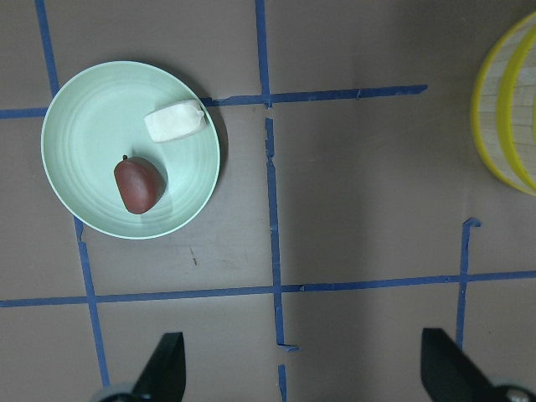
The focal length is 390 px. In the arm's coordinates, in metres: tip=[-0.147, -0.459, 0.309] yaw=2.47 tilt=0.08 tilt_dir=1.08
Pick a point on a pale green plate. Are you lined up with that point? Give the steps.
Pale green plate: pixel (94, 126)
Where the gripper would land: (278, 200)
Error right in the picture ~ -0.211 m
Error up in the picture ~ 0.092 m
Picture right, in the arm's axes = (cos(yaw), sin(yaw)) = (cos(2.47), sin(2.47)) = (-0.783, 0.622)
Picture up, in the arm's axes = (-sin(yaw), cos(yaw)) = (-0.622, -0.783)
Move = error right * picture right + error up * picture up = -0.211 * (-0.783, 0.622) + 0.092 * (-0.622, -0.783) = (0.108, -0.203) m
Target = tip + move = (-0.147, -0.459) + (0.108, -0.203) = (-0.039, -0.662) m
Distance to move = sqrt(0.108**2 + (-0.203)**2) = 0.230 m
Lined up (within 0.02 m)? 0.230 >= 0.02, so no
